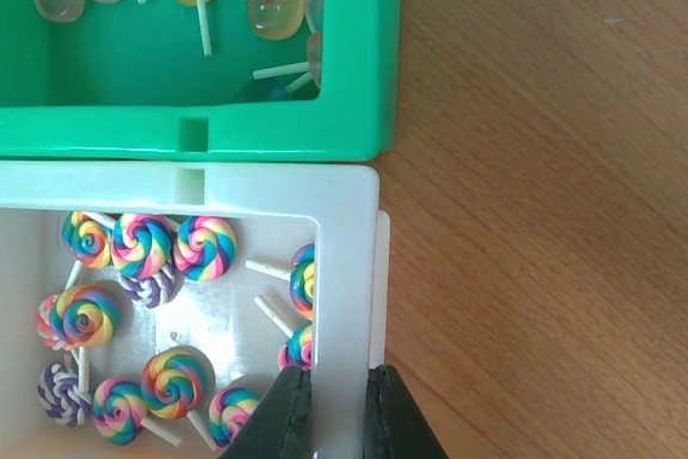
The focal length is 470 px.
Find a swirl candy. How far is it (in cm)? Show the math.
Location: (205, 244)
Opposite edges: (173, 245), (235, 252)
Span in the image = √((235 - 173)² + (252 - 245)²) = 62 px
Real span ≈ 2.3 cm
Distance from the camera = focal length · real span / span in the image = 470 · 2.3 / 62 = 17.4 cm
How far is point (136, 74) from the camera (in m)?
0.181
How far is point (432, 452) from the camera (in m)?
0.060
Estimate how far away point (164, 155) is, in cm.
9.1
